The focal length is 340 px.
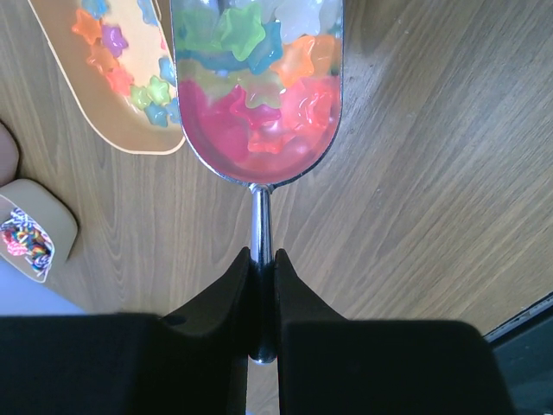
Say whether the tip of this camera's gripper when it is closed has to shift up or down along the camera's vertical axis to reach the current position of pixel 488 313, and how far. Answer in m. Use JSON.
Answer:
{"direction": "down", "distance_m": 0.062}

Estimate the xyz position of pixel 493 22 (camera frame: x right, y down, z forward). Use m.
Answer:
(0.105, -0.092, 0.163)

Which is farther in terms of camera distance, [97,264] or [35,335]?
[97,264]

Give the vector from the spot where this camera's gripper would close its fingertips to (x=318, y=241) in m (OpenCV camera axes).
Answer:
(0.041, 0.007, 0.144)

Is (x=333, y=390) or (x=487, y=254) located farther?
(x=487, y=254)

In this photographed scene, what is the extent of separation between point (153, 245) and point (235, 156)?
0.323m

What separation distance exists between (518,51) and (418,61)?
4.6 centimetres

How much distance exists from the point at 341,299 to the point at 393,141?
0.170 m

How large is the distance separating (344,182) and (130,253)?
318 mm

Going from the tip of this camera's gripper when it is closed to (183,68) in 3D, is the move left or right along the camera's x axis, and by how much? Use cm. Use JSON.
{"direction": "left", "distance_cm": 2.5}

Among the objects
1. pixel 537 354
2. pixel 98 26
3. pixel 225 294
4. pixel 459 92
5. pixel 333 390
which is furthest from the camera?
pixel 537 354

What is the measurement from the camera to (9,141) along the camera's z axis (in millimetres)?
382

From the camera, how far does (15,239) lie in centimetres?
50.0

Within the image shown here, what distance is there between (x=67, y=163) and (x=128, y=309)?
0.280 m

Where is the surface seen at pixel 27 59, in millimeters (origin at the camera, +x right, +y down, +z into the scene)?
(-232, -140, 308)

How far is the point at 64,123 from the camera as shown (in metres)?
0.341

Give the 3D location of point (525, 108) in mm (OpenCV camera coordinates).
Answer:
(131, -55, 178)

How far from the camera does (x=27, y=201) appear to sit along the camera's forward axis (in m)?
0.401

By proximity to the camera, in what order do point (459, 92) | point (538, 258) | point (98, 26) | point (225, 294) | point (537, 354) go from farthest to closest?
point (537, 354)
point (98, 26)
point (538, 258)
point (459, 92)
point (225, 294)

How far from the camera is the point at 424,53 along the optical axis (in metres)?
0.182

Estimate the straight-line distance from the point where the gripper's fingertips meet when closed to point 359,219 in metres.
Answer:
0.133

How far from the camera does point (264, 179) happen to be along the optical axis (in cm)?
11.9

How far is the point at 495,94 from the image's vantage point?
7.07 inches

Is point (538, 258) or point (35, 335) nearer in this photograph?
point (35, 335)

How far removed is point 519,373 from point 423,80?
0.869ft

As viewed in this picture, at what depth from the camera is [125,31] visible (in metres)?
0.242

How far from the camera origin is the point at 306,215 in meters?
0.282
